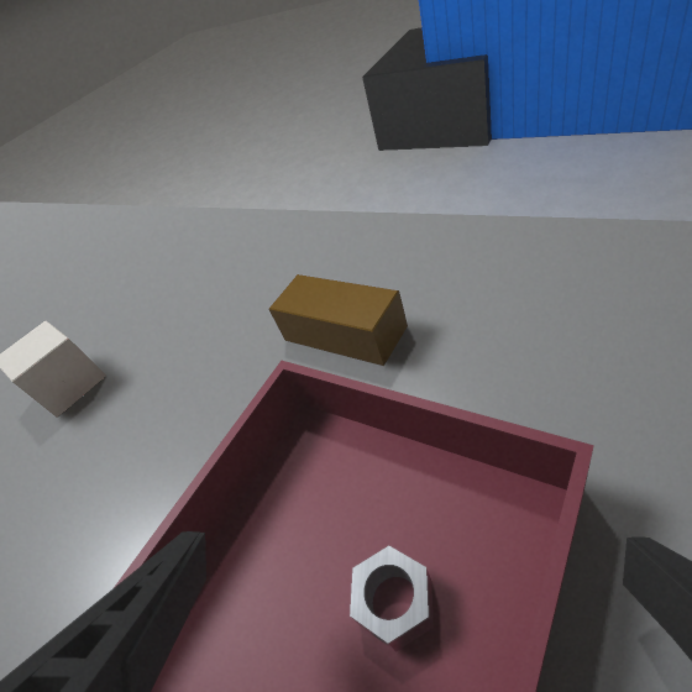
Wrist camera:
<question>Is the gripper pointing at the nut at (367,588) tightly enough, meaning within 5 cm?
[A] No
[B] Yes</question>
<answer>B</answer>
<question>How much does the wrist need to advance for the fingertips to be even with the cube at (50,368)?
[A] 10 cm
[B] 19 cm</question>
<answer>A</answer>
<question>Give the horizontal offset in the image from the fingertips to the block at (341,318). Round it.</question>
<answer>Left 2 cm</answer>
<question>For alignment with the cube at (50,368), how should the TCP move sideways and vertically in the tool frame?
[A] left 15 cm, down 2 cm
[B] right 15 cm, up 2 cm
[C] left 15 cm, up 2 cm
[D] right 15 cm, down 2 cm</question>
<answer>C</answer>
